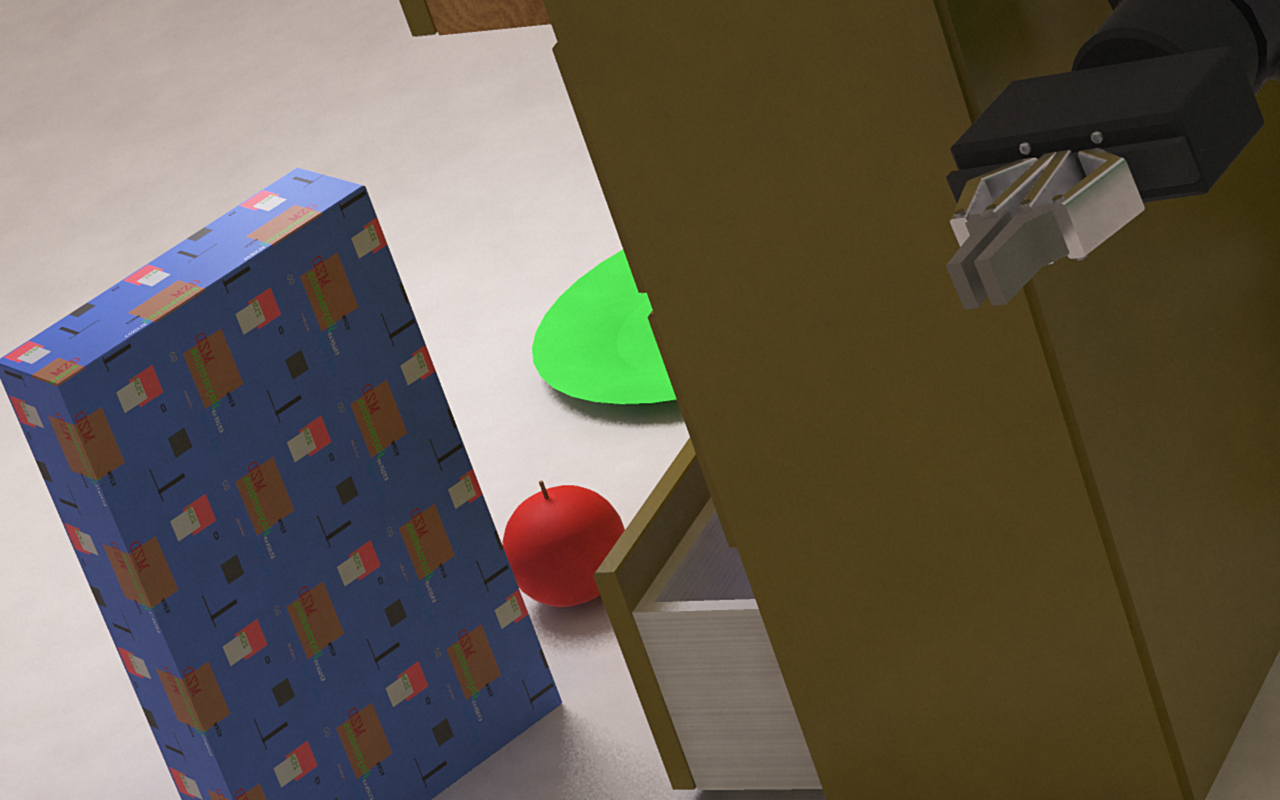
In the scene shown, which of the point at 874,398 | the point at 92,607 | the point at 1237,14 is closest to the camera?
the point at 1237,14

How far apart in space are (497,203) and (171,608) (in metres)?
0.74

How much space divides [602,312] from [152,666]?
54.4cm

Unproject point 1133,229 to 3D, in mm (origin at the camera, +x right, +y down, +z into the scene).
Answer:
(218, -75, 2130)

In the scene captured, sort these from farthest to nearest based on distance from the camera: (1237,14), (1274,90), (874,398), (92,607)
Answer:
(92,607) > (1274,90) > (874,398) > (1237,14)

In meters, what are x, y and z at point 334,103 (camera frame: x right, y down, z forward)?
(-0.200, -0.194, 3.164)

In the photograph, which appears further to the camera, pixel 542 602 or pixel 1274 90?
pixel 542 602

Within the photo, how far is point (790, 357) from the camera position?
210.6 cm

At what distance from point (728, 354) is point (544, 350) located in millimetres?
616

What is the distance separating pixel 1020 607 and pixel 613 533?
0.39 metres

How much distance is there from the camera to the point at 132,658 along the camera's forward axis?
7.548ft

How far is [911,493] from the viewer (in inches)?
83.51

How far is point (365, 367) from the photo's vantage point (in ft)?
7.54

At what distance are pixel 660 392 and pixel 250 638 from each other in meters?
0.42

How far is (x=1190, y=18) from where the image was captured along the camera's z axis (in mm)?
1955

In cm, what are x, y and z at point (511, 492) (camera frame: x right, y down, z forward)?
(-7.0, 5.0, 262.5)

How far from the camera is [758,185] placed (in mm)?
2061

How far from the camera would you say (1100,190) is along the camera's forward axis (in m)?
1.87

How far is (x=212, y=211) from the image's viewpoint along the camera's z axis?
307.5 centimetres

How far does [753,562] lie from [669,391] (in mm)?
468

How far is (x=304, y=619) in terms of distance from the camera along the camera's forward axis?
7.562 ft

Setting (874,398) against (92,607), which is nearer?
(874,398)
